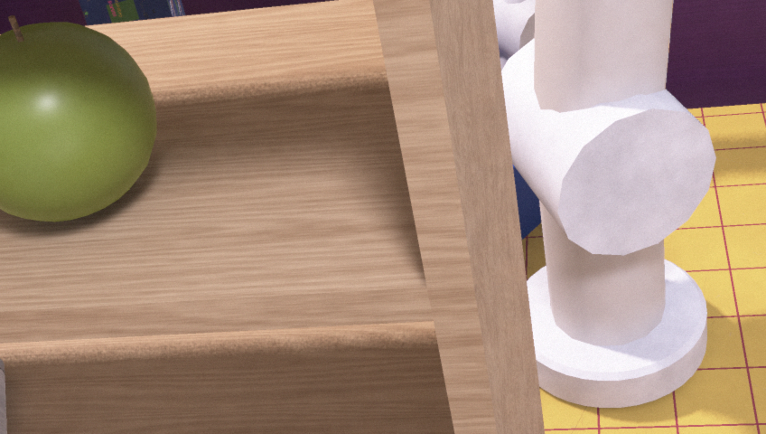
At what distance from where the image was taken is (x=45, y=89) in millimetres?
438

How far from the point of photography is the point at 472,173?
437 millimetres

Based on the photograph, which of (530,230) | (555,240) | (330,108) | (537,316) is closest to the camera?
(330,108)

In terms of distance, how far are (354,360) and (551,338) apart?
0.241 metres

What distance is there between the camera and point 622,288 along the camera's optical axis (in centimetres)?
79.2

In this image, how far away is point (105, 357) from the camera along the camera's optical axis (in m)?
0.673

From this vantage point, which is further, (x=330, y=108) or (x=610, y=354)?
(x=610, y=354)

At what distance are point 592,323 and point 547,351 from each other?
38 mm

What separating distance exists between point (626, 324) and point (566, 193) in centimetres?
14.7

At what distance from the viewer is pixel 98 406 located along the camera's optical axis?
0.643 m

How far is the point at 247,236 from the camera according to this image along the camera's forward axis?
0.458m

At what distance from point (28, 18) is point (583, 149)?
26.59 inches

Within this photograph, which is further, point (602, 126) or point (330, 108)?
point (602, 126)

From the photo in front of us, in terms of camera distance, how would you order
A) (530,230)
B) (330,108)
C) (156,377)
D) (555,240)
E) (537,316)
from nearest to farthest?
(330,108) < (156,377) < (555,240) < (537,316) < (530,230)

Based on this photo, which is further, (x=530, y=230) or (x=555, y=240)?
(x=530, y=230)

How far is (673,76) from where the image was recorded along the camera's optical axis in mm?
1124

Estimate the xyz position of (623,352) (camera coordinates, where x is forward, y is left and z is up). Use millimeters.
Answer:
(817, -165, -93)

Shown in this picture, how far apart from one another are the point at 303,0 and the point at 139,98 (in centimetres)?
67.2

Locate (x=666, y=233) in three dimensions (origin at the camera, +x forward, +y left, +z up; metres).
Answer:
(0.751, -0.178, -0.011)

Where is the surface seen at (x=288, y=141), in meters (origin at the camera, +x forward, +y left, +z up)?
(0.505, 0.040, 0.032)

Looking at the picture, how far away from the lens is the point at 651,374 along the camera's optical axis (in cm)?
80.4

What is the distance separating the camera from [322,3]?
0.599m

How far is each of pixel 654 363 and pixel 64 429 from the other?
39.2 cm
